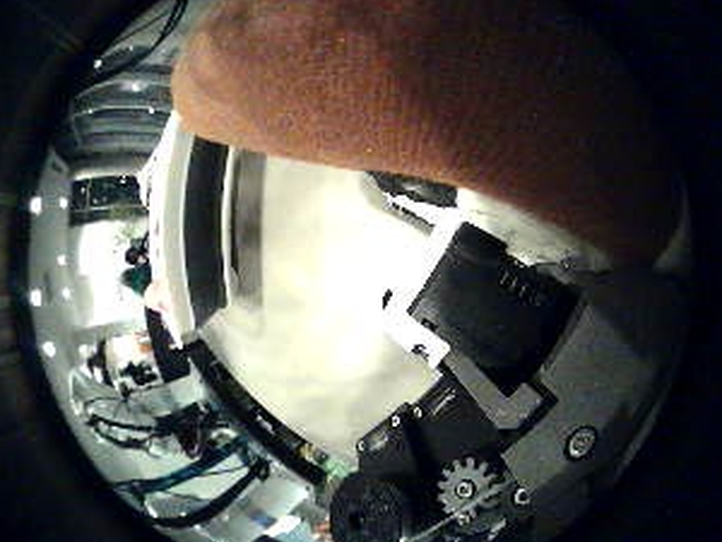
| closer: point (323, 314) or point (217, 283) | point (323, 314) |
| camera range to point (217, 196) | 202 millimeters |
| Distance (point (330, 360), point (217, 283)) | 196 millimeters |
